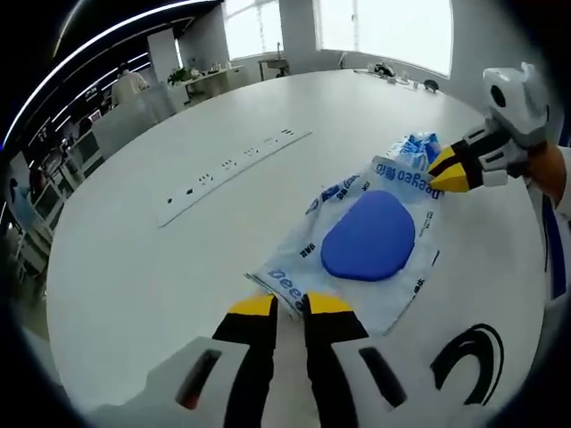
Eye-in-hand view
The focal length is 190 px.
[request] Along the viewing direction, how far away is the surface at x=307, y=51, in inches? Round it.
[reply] 42 in
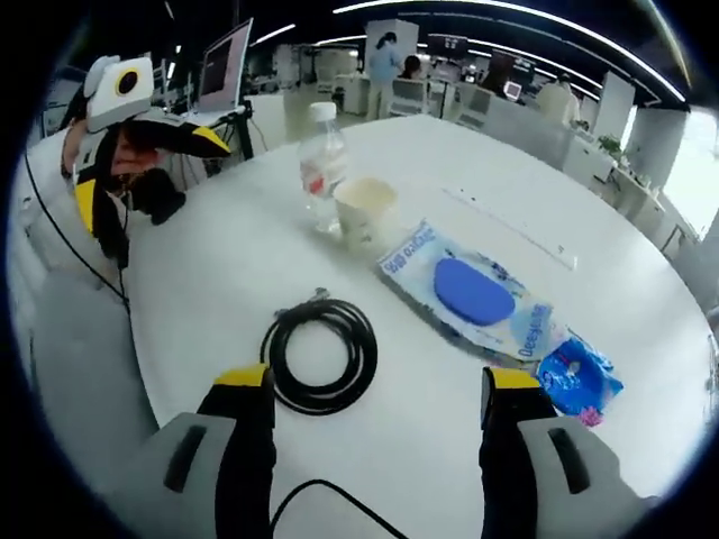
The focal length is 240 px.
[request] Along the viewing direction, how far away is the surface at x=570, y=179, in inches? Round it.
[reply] 25 in
